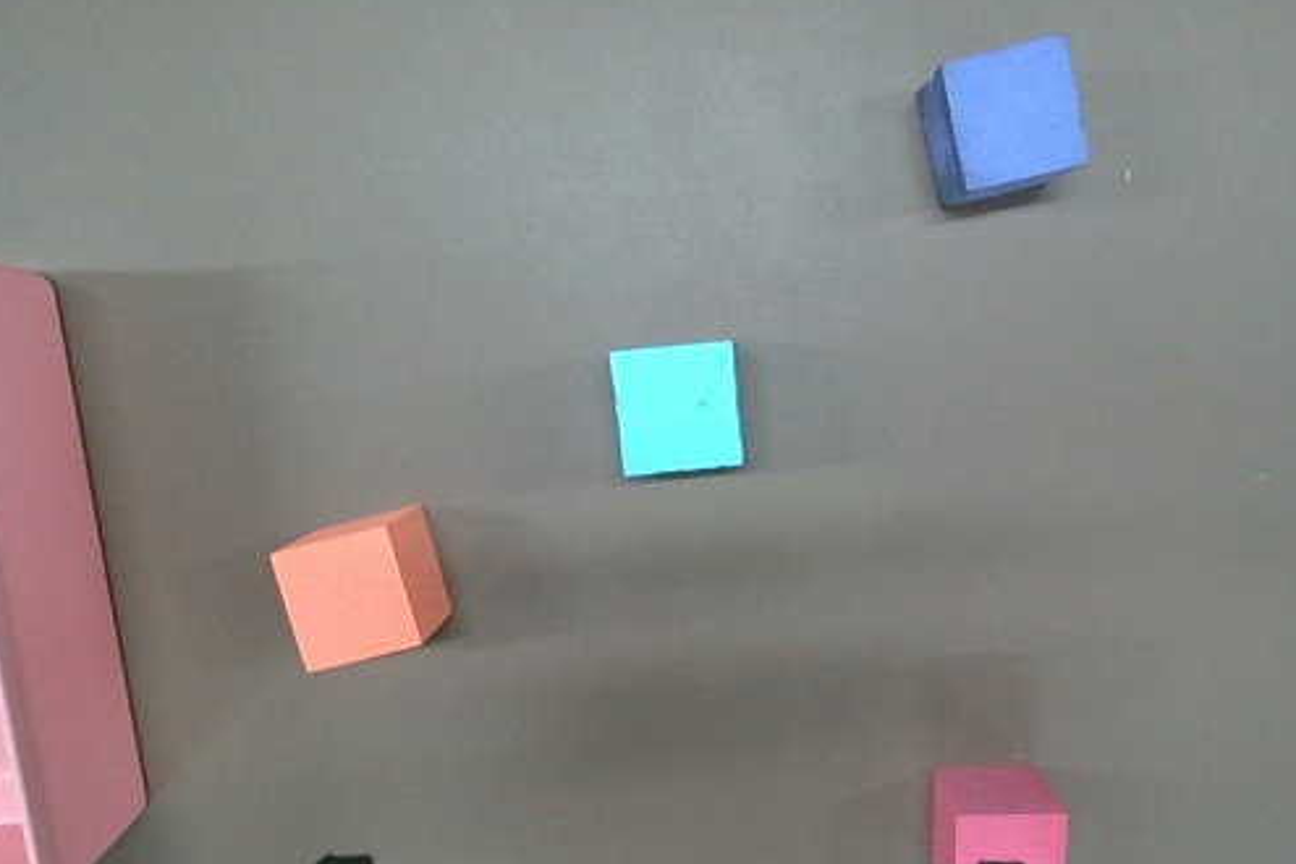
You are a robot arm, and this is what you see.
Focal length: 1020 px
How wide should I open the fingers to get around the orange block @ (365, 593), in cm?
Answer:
7.7 cm
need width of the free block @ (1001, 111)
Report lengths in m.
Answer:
The free block @ (1001, 111): about 0.073 m.
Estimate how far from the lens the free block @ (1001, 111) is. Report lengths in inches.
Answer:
I'd say 18.1 in.
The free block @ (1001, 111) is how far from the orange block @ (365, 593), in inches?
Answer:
14.8 in
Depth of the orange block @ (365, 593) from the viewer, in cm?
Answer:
I'd estimate 49.2 cm.
